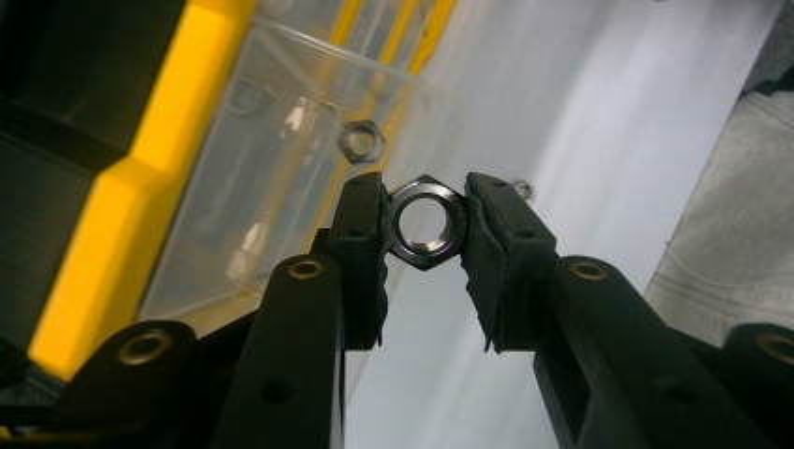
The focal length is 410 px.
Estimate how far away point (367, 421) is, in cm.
42.8
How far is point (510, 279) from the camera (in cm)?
8.3
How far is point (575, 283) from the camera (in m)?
0.073
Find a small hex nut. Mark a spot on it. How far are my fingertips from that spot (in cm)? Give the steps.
Where the fingertips would meet: pixel (434, 247), depth ~ 11.2 cm
Small hex nut: pixel (422, 255), depth ~ 10.7 cm
Forward = object depth - fingertip depth = 10.7 - 11.2 = -0.5 cm
Right of the fingertips ~ -0.4 cm
Down from the fingertips ~ 0.2 cm
Straight-line distance = sqrt(forward**2 + right**2 + down**2) = sqrt((-0.5)**2 + (-0.4)**2 + 0.2**2) = 0.7 cm
